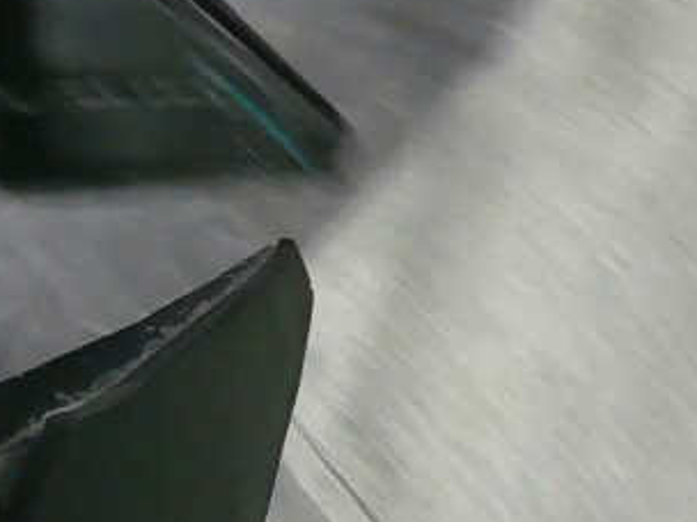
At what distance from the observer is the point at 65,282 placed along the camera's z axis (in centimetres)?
47.5

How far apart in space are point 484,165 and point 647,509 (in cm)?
10.8

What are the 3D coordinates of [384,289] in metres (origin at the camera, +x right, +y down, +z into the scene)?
(0.012, 0.009, 0.315)

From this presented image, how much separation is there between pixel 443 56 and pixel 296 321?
17.7 cm

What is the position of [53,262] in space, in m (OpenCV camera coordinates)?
(-0.127, -0.001, 0.486)

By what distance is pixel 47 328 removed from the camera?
18.95 inches

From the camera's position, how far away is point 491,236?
283 millimetres

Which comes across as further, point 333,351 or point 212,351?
point 333,351

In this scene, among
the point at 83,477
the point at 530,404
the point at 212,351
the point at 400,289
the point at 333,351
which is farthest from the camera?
the point at 333,351

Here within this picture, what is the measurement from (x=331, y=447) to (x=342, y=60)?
0.13 m

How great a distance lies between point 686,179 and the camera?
9.21 inches

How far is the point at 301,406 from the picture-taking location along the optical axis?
0.34 meters

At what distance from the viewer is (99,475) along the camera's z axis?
0.306ft

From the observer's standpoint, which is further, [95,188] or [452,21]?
[452,21]

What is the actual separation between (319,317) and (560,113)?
0.370ft

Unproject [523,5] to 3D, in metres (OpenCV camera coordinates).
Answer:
(0.051, -0.075, 0.283)

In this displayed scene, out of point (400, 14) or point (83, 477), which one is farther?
point (400, 14)

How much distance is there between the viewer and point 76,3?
0.23 m

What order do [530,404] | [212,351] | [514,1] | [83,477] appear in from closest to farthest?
[83,477] < [212,351] < [530,404] < [514,1]

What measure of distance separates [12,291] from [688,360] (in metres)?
0.37

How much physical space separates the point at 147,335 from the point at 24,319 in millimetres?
407

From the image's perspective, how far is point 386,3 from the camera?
1.089 ft

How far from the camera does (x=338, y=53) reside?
348 mm
